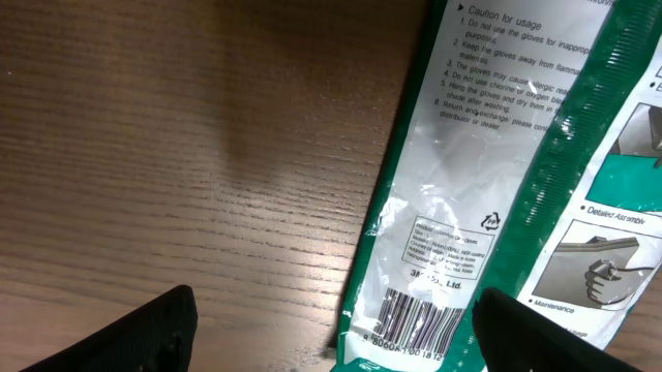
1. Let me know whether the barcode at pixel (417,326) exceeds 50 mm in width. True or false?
false
